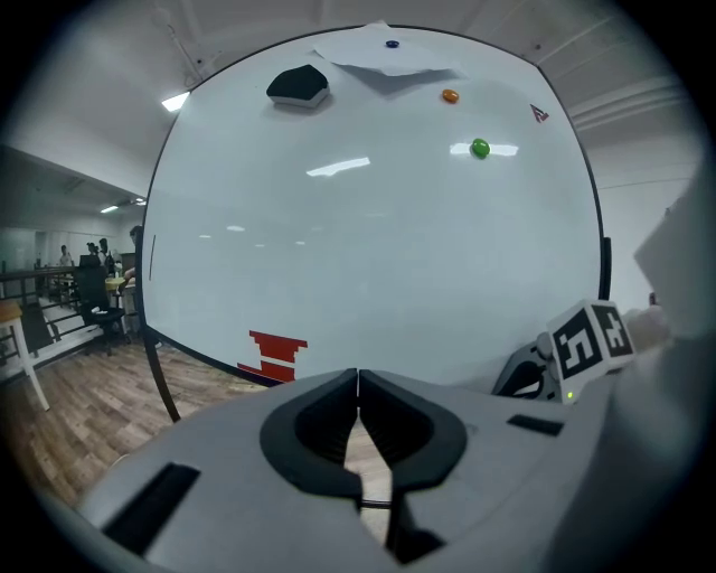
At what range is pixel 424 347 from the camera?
0.21 meters

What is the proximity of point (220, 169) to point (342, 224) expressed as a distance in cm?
28.3

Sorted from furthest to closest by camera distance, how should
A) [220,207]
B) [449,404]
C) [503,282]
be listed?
[220,207] → [503,282] → [449,404]

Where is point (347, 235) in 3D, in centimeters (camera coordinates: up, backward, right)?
(6.7, -21.5, -1.4)

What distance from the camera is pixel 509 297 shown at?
19.4cm

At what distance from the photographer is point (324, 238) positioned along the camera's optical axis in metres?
0.22

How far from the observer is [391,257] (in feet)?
0.69

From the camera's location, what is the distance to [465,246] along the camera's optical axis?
19.7cm

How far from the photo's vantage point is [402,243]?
0.681ft

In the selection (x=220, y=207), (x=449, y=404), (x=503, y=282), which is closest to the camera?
(x=449, y=404)

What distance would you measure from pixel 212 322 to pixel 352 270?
0.29m

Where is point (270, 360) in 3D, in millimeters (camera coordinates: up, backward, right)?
(-124, -248, -146)

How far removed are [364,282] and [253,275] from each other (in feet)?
0.56

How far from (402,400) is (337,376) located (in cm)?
4.2

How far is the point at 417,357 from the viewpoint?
0.714 ft

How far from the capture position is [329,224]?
0.22 m

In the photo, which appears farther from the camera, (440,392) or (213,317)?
(213,317)

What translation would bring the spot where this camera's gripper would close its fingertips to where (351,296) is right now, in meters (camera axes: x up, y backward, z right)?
(0.041, -0.111, -0.016)

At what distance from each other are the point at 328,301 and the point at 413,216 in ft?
0.52

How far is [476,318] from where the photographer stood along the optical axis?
20.3 cm

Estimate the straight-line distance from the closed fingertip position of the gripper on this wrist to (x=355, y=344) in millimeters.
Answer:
121

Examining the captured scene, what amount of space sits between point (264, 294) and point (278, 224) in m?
0.11

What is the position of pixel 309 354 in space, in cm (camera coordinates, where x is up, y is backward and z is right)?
(-10.2, -23.7, -7.3)

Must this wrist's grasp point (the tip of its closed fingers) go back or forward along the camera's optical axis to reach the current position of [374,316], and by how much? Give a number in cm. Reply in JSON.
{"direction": "forward", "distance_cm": 11.0}

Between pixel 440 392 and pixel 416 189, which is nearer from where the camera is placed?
pixel 440 392

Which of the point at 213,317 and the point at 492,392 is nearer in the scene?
the point at 492,392

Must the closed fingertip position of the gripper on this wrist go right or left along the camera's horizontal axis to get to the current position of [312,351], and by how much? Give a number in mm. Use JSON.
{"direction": "left", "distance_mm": 75}
